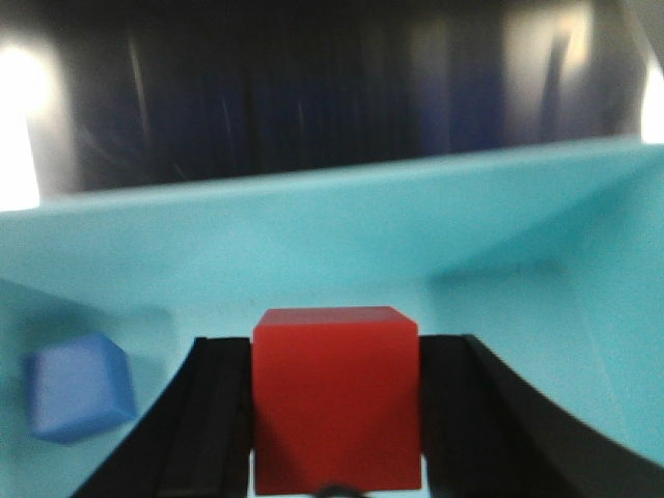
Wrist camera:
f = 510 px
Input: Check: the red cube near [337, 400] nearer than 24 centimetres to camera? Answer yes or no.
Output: Yes
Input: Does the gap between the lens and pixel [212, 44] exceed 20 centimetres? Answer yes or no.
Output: Yes
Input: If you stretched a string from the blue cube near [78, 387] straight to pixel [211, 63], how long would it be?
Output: 22.6 centimetres
